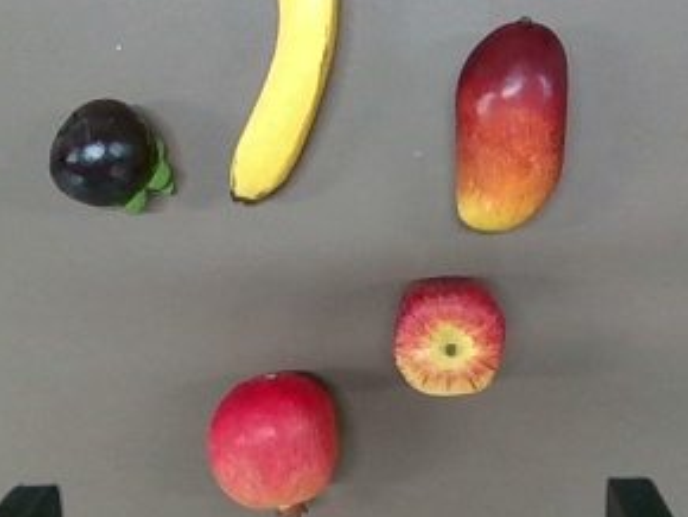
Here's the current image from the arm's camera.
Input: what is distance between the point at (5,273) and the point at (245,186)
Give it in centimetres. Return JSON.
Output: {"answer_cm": 17.5}
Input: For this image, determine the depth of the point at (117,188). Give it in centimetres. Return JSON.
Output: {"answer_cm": 53.5}
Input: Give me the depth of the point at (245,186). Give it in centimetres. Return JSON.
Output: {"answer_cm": 54.1}
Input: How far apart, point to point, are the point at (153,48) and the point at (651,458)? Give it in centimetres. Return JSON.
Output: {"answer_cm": 40.2}
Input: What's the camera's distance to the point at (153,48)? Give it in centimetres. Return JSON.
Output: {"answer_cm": 55.8}
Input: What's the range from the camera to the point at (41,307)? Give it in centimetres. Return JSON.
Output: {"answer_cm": 60.3}
